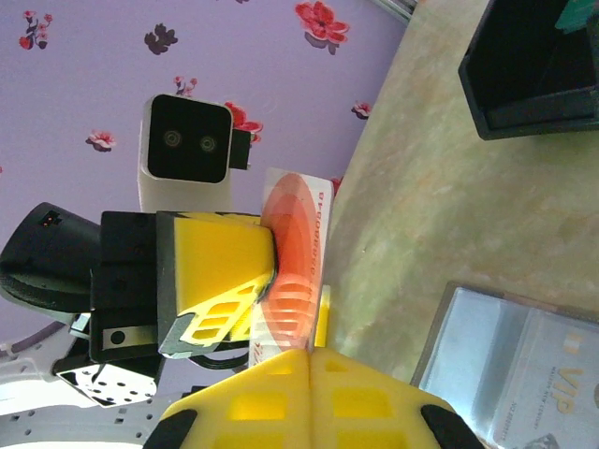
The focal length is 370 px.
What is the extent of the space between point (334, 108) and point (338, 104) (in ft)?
0.038

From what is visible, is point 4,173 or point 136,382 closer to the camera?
point 136,382

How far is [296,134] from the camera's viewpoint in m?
0.735

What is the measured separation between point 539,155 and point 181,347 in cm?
30.8

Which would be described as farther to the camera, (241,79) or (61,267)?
(241,79)

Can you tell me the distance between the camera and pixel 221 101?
0.690 metres

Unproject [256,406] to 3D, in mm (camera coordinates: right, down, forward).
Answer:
(-9, 36, 72)

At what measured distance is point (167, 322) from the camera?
13.2 cm

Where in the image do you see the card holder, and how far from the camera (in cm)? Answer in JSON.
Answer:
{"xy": [510, 360], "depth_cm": 24.3}

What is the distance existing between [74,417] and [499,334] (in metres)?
0.404

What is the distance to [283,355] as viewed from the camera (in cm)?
8.5

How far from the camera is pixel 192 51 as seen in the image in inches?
26.30

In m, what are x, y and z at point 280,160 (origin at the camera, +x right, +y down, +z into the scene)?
(-0.044, -0.130, 0.731)

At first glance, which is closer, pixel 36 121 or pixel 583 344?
pixel 583 344

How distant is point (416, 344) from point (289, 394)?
1.003ft

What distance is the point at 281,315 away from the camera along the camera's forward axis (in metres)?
0.111

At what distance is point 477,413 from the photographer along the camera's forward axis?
0.819 feet

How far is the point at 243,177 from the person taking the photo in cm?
71.4
